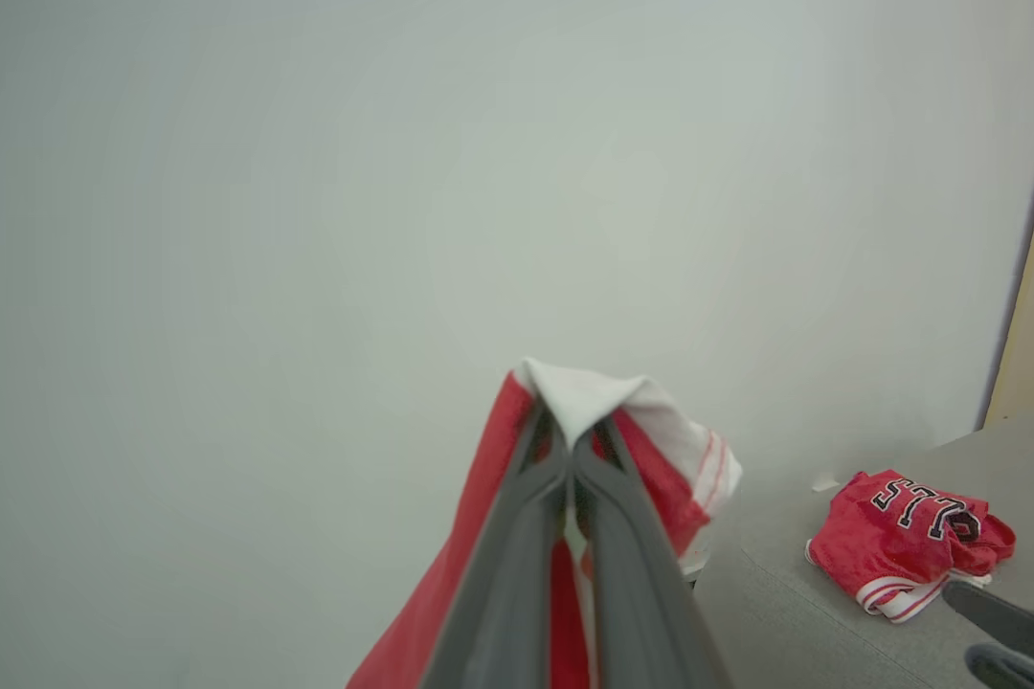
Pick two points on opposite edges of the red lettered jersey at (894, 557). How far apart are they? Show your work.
Actual size ≈ 14.7 cm
Edges: (856, 600), (951, 494)
Size in pixels = sqrt((951 - 856)^2 + (600 - 494)^2) = 142 px
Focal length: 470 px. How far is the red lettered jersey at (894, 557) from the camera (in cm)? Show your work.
Depth = focal length * actual size / size in pixels = 470 * 14.7 / 142 = 48.7 cm
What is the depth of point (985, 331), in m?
1.34
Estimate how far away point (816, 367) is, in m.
0.97
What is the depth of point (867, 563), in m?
0.47
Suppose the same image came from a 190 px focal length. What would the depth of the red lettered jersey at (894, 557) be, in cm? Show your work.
Depth = focal length * actual size / size in pixels = 190 * 14.7 / 142 = 19.7 cm
